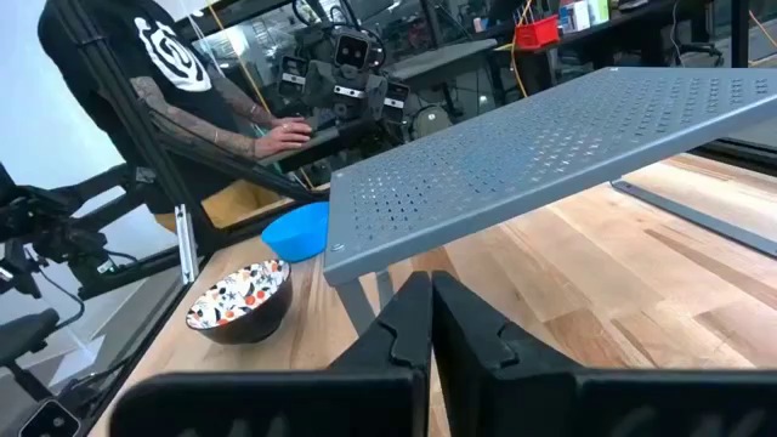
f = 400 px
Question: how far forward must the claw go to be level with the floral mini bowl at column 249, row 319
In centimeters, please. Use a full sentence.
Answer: The approach depth from the fingertips to the floral mini bowl at column 249, row 319 is about 23.8 centimeters.

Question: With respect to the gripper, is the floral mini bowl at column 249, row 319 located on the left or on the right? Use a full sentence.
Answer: The floral mini bowl at column 249, row 319 is positioned to the gripper's left.

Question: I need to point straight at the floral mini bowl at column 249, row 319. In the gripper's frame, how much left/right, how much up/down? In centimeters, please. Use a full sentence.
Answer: Move the gripper 15.5 centimeters to the left and 17.6 centimeters down.

